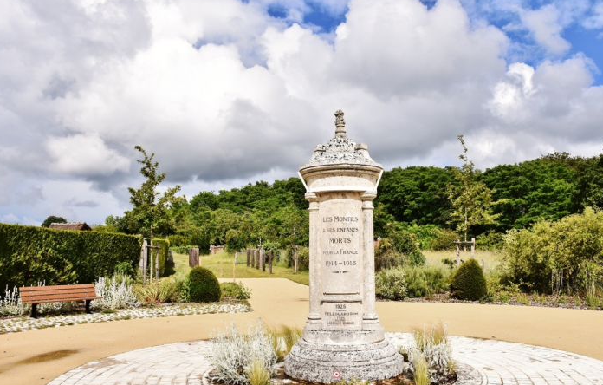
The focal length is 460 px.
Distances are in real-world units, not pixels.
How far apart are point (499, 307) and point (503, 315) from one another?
1658 millimetres

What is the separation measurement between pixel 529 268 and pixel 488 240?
53.2 feet

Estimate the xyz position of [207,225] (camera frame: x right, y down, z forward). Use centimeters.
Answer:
(-928, 321, 4514)

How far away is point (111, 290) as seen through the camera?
45.6 ft

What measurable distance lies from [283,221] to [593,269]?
23012 millimetres

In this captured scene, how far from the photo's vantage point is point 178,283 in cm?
1518

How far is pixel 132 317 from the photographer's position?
1175 cm

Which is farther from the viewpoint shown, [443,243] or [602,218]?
[443,243]

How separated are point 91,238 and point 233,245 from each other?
25711 mm

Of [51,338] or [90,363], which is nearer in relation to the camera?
[90,363]

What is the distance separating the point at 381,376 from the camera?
218 inches

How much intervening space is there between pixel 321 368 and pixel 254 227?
1364 inches

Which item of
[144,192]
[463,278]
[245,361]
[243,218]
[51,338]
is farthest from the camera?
[243,218]

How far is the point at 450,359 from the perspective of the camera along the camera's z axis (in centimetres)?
586

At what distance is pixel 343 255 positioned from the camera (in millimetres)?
5835

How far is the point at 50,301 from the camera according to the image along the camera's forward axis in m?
11.5

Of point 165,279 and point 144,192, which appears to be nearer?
point 165,279

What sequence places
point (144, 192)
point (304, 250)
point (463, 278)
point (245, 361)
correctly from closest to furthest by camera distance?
point (245, 361), point (463, 278), point (144, 192), point (304, 250)

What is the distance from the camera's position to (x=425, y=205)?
1769 inches

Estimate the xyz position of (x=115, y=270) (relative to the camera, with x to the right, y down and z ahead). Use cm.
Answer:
(-675, 285, 1666)

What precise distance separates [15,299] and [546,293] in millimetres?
16832

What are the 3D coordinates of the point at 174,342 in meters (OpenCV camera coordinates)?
(-2.35, 2.77, 8.48)

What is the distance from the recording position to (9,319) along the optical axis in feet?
36.2
